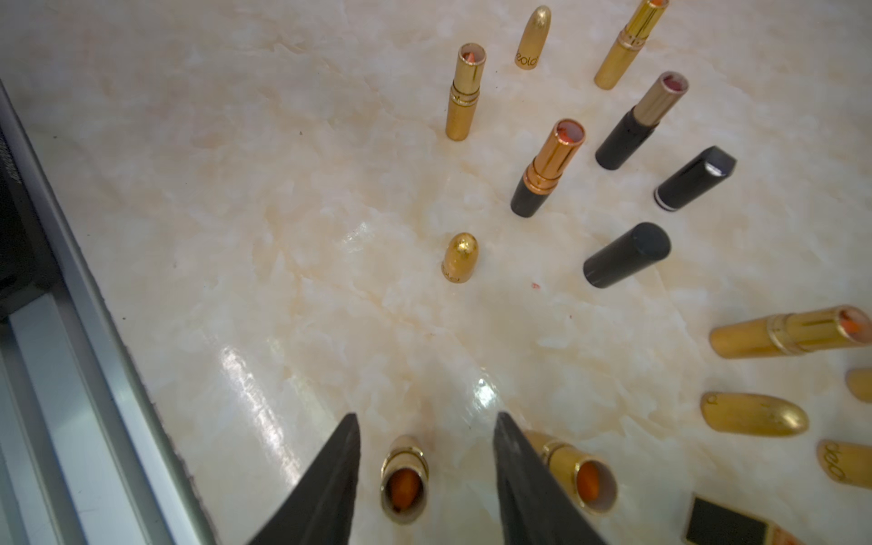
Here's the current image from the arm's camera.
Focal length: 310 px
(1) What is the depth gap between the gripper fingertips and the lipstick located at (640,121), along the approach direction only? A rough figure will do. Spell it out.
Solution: Fourteen centimetres.
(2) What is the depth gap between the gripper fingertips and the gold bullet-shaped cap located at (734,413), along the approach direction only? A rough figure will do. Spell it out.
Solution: Five centimetres.
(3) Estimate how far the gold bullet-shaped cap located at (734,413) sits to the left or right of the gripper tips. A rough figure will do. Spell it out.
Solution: Sixteen centimetres to the right.
